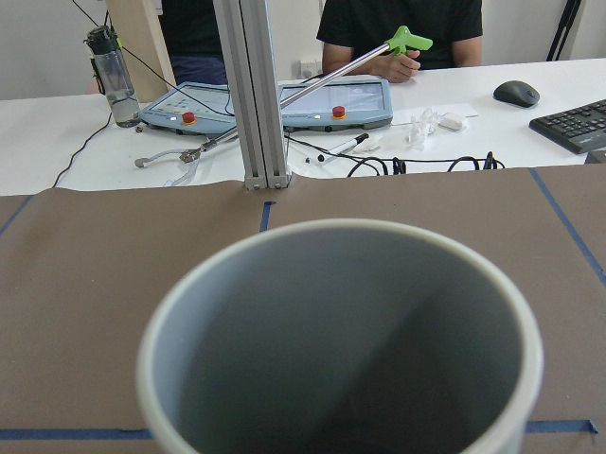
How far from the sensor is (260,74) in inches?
21.71

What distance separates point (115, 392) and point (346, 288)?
36.1cm

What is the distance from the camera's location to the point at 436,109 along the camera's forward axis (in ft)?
3.489

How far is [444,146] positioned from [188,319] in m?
0.882

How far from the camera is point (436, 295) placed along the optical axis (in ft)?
0.482

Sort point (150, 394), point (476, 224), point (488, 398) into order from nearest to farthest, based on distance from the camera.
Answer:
point (150, 394) → point (488, 398) → point (476, 224)

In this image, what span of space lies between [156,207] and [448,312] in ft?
1.928

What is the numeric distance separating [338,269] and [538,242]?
478mm

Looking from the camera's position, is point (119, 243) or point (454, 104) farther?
point (454, 104)

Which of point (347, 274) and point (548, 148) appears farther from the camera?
point (548, 148)

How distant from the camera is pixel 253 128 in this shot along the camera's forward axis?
600mm

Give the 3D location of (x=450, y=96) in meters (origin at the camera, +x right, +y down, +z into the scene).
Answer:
(0.371, -0.327, 1.113)

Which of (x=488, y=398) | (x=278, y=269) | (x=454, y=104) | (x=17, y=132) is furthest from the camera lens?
(x=17, y=132)

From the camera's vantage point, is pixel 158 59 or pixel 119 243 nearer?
pixel 119 243

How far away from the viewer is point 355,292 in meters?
0.160

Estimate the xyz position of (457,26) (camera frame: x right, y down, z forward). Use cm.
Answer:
(46.4, -60.1, 132.3)

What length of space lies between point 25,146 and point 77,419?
3.054ft

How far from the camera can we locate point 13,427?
1.332 ft

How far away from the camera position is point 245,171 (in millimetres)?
646

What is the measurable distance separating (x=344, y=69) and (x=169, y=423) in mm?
1116

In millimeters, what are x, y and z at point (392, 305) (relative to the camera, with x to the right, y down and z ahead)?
(32, 29, 158)

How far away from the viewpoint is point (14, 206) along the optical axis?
69.5cm

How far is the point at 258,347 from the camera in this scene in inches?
6.36
